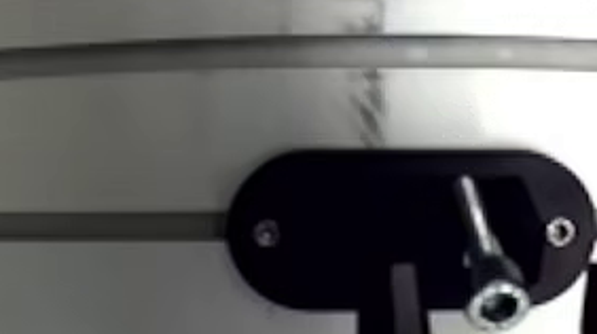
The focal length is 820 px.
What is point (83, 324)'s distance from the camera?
0.797 ft

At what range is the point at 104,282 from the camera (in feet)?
0.79

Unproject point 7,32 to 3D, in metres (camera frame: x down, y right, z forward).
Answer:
(-0.041, -0.089, 0.235)

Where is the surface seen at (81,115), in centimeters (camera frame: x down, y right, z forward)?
(-1.6, -6.4, 23.6)

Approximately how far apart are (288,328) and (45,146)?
0.09m

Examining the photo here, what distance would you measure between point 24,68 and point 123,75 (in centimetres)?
3.4

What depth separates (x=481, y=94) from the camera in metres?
0.23

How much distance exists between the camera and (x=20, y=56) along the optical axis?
0.24 m

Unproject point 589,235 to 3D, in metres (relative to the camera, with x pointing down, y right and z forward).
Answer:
(0.019, 0.082, 0.220)

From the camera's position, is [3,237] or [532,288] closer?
[532,288]

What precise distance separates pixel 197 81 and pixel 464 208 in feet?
0.28

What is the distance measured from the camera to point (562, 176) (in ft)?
0.72

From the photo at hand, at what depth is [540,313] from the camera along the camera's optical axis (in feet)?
0.76

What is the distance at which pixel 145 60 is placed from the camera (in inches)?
9.33

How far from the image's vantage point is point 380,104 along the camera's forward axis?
0.23 meters

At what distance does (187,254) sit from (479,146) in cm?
9.1

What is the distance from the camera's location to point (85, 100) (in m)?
0.23

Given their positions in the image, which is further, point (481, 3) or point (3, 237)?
point (3, 237)

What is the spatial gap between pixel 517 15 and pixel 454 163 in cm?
4.7

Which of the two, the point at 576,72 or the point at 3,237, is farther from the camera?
the point at 3,237
